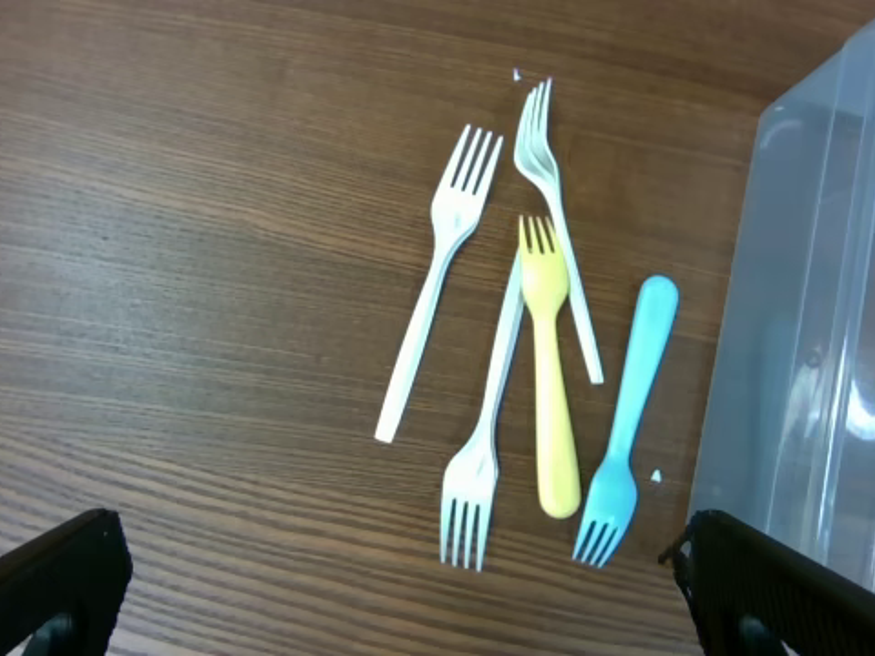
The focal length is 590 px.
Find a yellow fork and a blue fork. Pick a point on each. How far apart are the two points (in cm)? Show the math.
Yellow fork: at (542, 257), depth: about 31.5 cm
Blue fork: at (611, 507), depth: about 29.9 cm
Difference across the image: about 13.2 cm
Depth difference = 31.5 - 29.9 = 1.6 cm
Total distance = sqrt(difference across the image^2 + depth difference^2) = sqrt(13.2^2 + 1.6^2) = 13.3 cm
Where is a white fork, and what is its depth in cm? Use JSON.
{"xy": [460, 197], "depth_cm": 31.8}
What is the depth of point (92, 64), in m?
0.315
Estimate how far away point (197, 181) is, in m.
0.311
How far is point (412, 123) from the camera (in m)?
0.324
